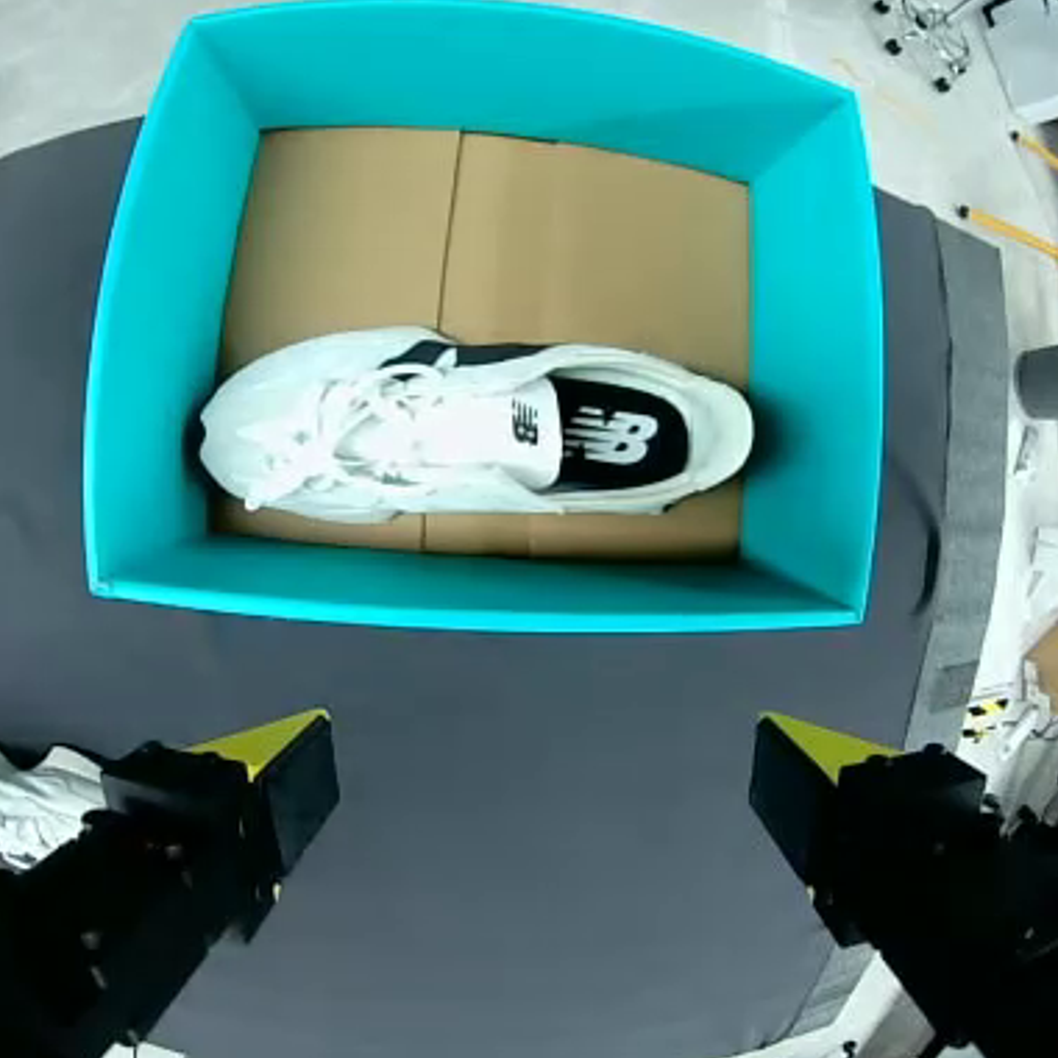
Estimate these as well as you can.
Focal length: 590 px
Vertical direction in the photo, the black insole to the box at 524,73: up.
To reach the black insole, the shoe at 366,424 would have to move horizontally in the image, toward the right.
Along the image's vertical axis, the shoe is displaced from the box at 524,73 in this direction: down.
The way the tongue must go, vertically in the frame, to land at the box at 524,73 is up.
